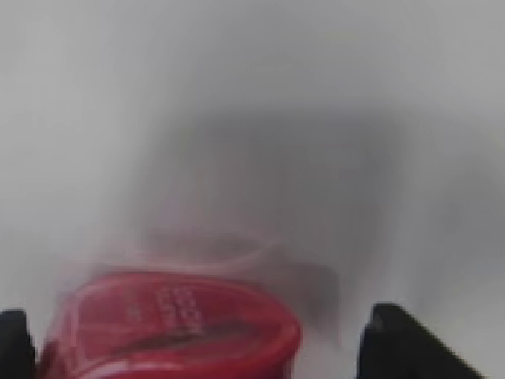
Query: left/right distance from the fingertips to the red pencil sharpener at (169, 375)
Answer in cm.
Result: left by 0.3 centimetres
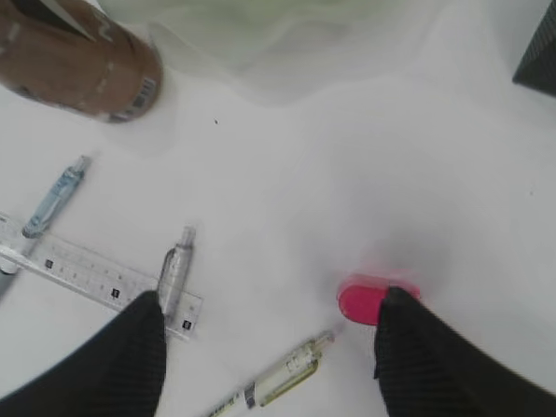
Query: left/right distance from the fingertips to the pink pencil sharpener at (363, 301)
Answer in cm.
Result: right by 4.8 centimetres
